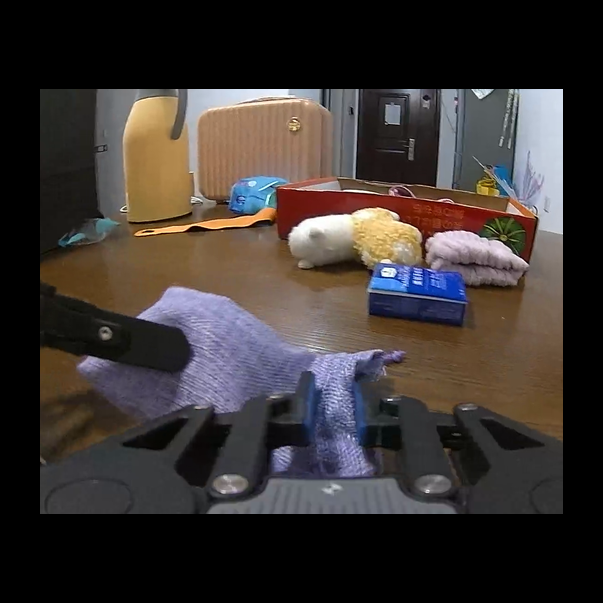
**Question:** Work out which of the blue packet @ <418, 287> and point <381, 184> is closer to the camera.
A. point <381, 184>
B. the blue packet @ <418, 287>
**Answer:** B. the blue packet @ <418, 287>

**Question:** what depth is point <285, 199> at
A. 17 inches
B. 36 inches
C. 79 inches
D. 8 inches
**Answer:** A. 17 inches

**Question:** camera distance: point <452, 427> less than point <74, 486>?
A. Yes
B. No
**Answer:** B. No

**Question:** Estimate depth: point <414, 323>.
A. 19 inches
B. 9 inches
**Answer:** B. 9 inches

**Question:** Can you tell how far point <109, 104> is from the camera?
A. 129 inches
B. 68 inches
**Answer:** A. 129 inches

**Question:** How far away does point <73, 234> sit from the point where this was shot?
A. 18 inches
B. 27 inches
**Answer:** A. 18 inches

